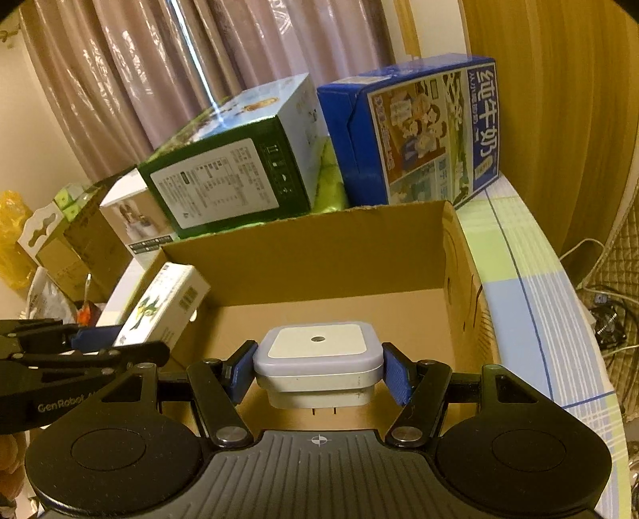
Relative to the camera, is the spot at (423, 248) farther off than the white square plug-in night light @ (318, 359)?
Yes.
am i right that the spot at (516, 220) is further from camera than the ointment box @ (162, 309)
Yes.
Say the depth of the tablecloth @ (530, 299). In centimetres, please.
29.5 cm.
What depth does the camera see the spot at (329, 217) at? In centimetres, please.
28.2 cm.
What's the distance from my viewpoint to the spot at (149, 198)? In centimetres, please.
38.0 cm.
The spot at (529, 458) or the spot at (316, 287), farther from camera?
The spot at (316, 287).
Roughly how far is the white square plug-in night light @ (318, 359) from the tablecloth @ (530, 299) in the actual scene? In centimetres, please.
31.2 cm.
